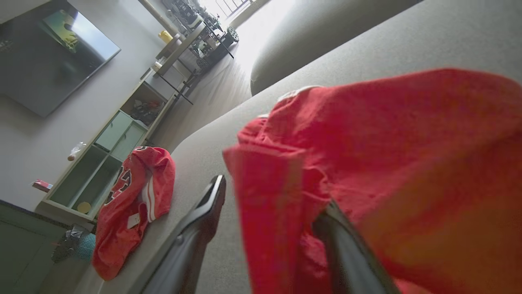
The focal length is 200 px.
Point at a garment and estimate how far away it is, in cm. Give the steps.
Pixel: (140, 195)
Edge pixels: (102, 278), (163, 149)
Size in pixels = √((163 − 102)² + (278 − 149)²) = 143 px
Actual size ≈ 24.0 cm
Distance = focal length × actual size ÷ size in pixels = 200 × 24.0 ÷ 143 = 33.6 cm
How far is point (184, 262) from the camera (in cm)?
6.9
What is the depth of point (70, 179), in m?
1.643
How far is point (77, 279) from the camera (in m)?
1.420
